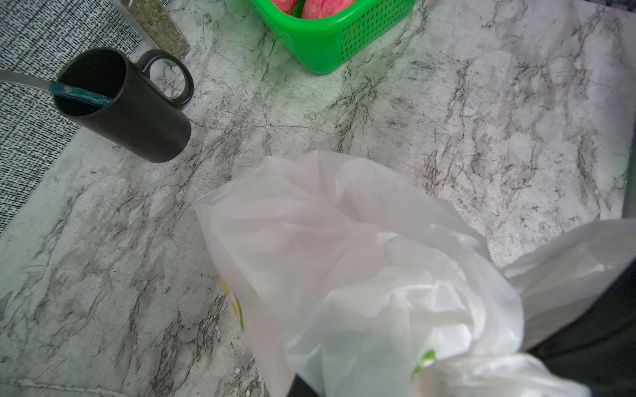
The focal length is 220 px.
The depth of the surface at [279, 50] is 0.331 meters.
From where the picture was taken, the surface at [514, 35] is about 0.313 meters away.
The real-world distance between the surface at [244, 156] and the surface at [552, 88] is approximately 0.413 meters.
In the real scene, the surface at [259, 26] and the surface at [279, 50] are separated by 0.057 meters, point to point.
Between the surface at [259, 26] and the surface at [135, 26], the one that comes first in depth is the surface at [135, 26].
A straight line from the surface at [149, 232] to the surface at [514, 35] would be 0.551 meters long.
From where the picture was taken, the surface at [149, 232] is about 0.276 meters away.
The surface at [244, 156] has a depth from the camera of 0.293 meters.
